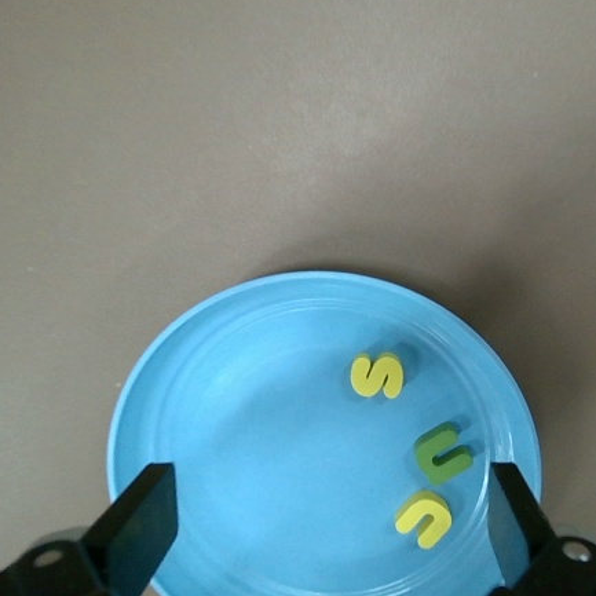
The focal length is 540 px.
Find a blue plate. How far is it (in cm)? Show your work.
Location: (298, 470)
Endpoints: (110, 434), (534, 434)
Size in the image = 534 - 110 = 424 px
Physical size: about 19.0 cm
Depth = focal length * physical size / size in the image = 540 * 19.0 / 424 = 24.2 cm
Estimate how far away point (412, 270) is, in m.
0.247
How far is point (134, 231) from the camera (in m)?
0.248
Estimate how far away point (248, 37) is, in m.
0.232
